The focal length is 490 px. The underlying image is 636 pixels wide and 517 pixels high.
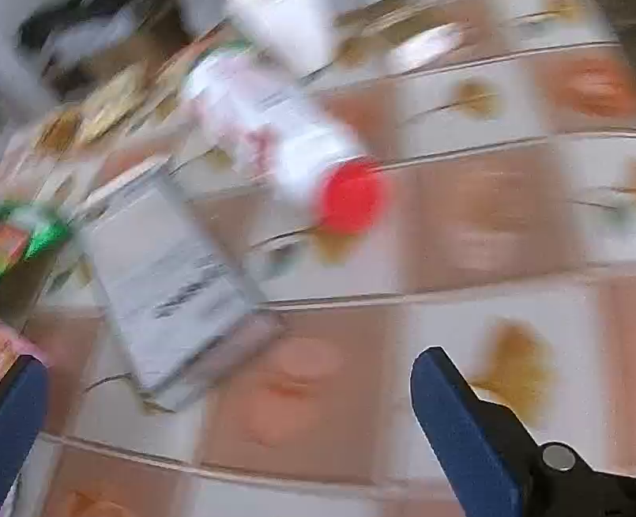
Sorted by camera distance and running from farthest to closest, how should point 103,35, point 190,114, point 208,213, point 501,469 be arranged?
point 103,35
point 190,114
point 208,213
point 501,469

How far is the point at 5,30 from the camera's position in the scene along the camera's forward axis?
1196mm

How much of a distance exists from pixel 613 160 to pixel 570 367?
0.426 ft

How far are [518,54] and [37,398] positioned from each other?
1.204 feet

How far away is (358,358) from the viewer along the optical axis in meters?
0.236

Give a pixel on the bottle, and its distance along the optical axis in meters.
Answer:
(287, 142), 0.268 meters

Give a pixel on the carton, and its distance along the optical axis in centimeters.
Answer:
(177, 292), 26.3 centimeters

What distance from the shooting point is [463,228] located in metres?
0.258

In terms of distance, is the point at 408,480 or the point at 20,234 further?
the point at 20,234

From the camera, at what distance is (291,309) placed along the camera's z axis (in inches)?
10.52

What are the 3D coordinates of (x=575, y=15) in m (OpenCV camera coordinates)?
(0.223, -0.191, 0.327)

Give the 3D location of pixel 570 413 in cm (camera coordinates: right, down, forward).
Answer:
(11.1, 6.6, 18.3)

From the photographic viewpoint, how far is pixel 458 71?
33.6 cm

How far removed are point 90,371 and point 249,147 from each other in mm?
177

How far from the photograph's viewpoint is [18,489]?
0.245 meters

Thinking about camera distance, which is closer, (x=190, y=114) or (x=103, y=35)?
(x=190, y=114)

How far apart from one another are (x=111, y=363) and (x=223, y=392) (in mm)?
90

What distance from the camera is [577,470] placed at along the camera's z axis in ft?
0.242

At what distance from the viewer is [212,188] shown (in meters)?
0.356
